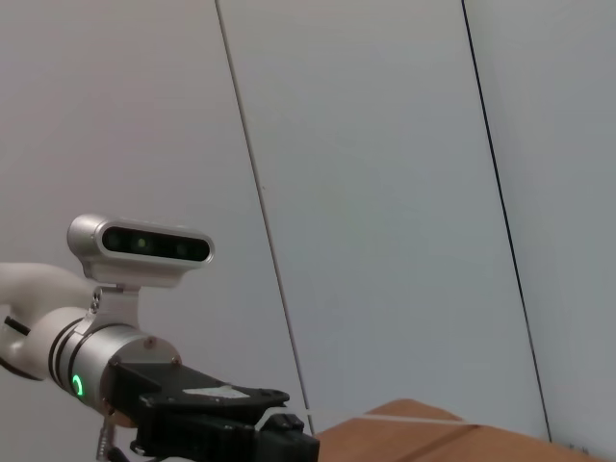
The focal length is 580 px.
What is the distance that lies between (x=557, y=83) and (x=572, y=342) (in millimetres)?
380

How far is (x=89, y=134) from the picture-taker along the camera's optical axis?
0.66 meters

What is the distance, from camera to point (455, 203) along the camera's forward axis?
0.89 meters

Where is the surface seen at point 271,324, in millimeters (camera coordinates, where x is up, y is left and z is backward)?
(-121, 56, -764)

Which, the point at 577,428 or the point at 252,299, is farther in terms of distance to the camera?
the point at 577,428

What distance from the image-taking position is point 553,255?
0.88 meters

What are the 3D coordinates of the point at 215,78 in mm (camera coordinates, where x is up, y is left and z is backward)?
(191, 123, -725)

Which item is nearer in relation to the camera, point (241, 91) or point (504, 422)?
point (241, 91)

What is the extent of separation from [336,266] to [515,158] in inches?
13.11

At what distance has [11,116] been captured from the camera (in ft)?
2.07

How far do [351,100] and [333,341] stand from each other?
33.4cm

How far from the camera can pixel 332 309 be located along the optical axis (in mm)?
803

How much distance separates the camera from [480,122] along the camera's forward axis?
90.7cm

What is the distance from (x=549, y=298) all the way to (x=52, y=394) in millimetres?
701

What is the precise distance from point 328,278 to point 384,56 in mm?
325

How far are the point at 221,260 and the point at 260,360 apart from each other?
142mm

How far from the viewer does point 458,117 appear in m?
0.89

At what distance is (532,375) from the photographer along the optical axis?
3.122 ft

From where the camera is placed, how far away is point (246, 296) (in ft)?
2.46

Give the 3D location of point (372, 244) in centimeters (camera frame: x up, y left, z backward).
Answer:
(-1.8, -8.3, -82.7)
